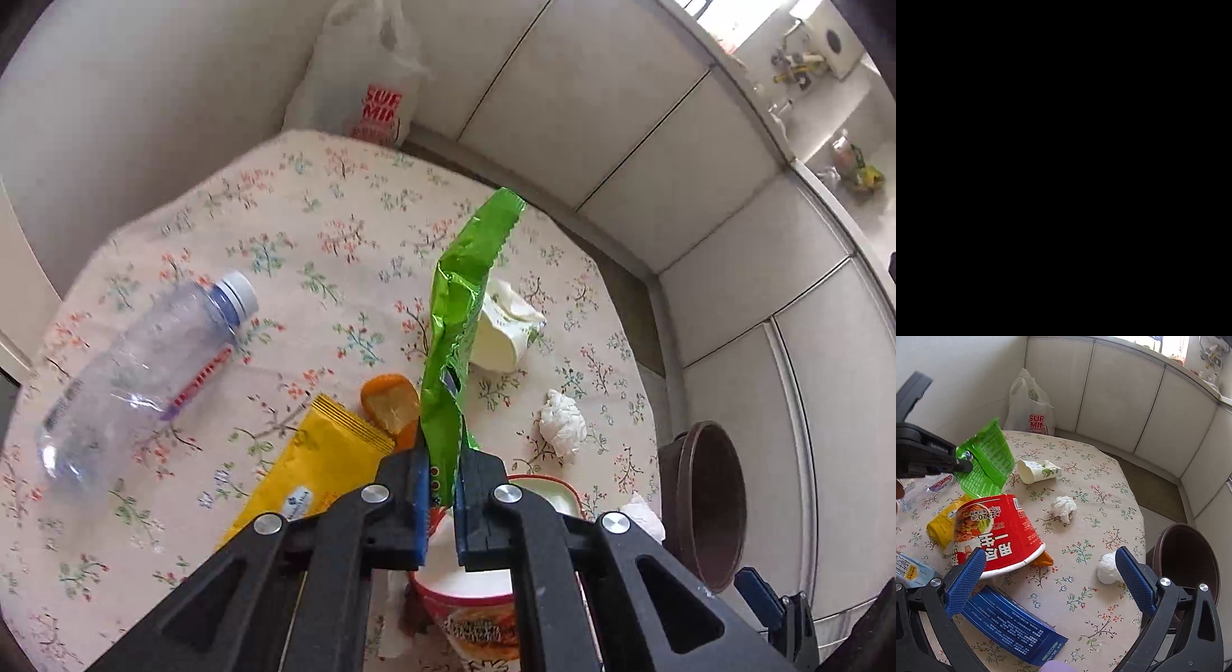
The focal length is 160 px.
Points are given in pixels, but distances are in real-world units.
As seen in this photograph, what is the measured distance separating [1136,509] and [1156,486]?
69.3 cm

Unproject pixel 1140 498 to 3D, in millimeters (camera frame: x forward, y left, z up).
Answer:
(793, -413, 29)

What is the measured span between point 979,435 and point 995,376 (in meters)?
0.67

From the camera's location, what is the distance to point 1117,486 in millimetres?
400

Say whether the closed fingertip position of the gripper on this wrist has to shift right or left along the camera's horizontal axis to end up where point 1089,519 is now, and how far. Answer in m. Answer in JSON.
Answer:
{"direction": "right", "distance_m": 0.059}

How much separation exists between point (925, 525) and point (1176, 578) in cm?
68.8

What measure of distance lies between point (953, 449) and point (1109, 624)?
31.2cm

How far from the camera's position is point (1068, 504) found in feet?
0.96

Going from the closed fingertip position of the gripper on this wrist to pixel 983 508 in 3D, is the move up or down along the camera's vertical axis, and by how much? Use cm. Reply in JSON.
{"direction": "up", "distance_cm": 3.2}

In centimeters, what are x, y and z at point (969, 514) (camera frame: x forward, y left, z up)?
(16.1, 10.9, -1.2)

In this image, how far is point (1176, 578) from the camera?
377 mm

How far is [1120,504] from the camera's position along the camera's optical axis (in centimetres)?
35.9

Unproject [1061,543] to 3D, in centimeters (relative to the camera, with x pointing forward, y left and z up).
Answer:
(26.9, 0.4, -6.8)

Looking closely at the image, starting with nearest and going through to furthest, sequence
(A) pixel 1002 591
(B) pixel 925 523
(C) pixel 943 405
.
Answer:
1. (A) pixel 1002 591
2. (B) pixel 925 523
3. (C) pixel 943 405

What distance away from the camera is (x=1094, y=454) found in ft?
1.60

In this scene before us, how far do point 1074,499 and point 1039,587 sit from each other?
192mm

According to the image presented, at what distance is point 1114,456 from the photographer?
1004 millimetres

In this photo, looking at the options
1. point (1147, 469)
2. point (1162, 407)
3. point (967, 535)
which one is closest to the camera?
point (967, 535)

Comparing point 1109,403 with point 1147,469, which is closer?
point 1109,403

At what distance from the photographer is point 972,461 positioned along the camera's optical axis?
19.9 cm

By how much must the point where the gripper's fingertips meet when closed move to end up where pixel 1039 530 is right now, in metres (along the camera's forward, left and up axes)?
(0.148, 0.035, -0.010)

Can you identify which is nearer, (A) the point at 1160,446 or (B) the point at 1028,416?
(B) the point at 1028,416

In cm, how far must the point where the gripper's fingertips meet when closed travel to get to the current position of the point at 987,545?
7.4

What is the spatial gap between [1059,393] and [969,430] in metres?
0.56

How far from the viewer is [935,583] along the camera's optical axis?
2.20 inches

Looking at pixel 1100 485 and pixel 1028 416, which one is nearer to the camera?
pixel 1100 485

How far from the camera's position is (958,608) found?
5.8cm
